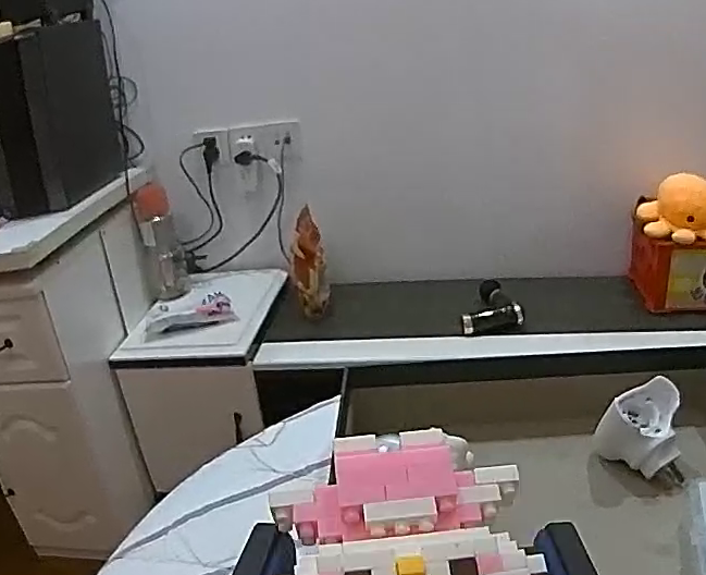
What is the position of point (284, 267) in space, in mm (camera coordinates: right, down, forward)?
(-162, -49, 1586)

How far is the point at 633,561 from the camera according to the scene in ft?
1.123

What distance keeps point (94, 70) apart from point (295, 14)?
446 mm

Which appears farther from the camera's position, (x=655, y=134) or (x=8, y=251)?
(x=655, y=134)

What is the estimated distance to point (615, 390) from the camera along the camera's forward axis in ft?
1.542

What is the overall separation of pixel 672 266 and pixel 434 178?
21.58 inches

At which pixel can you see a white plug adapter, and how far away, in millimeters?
(636, 419), 424 millimeters

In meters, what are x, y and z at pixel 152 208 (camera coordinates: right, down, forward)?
(-0.444, -0.181, 1.439)

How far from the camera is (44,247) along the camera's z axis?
109.2cm

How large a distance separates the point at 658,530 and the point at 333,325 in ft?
3.405

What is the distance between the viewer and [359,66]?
1394 millimetres

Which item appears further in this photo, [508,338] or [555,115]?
[555,115]

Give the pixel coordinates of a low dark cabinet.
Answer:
(533,316)

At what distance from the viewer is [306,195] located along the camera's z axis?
1519 mm

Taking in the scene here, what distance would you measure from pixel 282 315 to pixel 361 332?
0.680 ft

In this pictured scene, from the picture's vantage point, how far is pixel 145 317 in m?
1.430

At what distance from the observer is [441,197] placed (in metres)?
1.486

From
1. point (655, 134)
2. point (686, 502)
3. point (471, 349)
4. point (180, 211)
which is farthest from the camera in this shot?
point (180, 211)

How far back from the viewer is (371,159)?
147.0 centimetres
